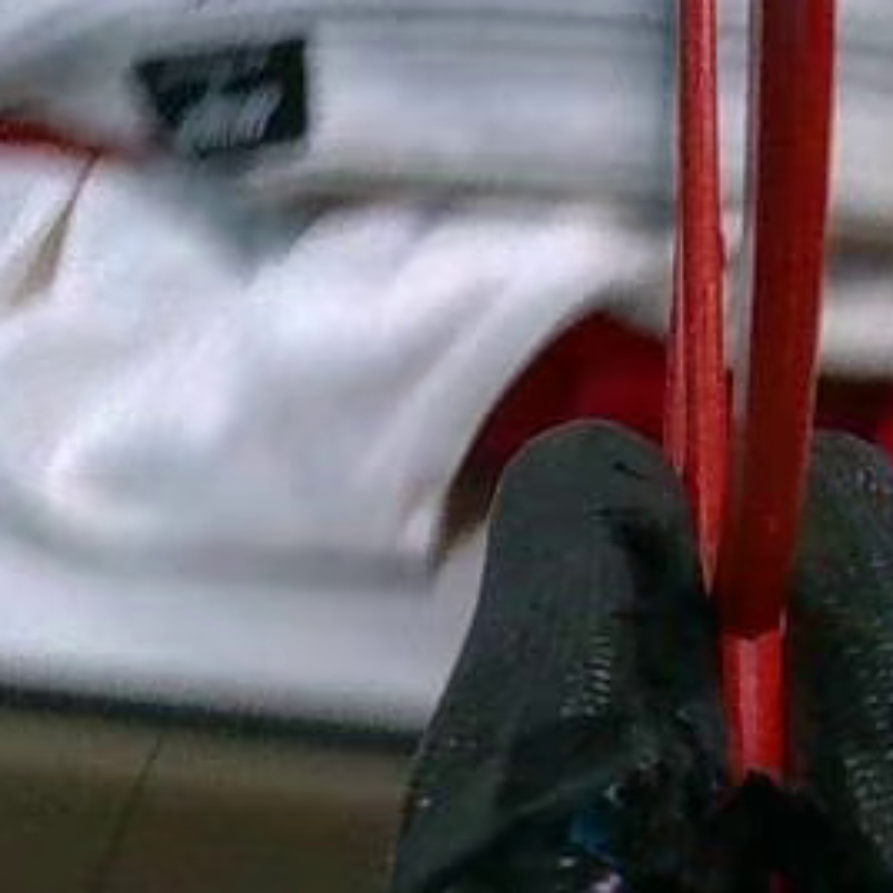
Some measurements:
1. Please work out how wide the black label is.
2.2 centimetres
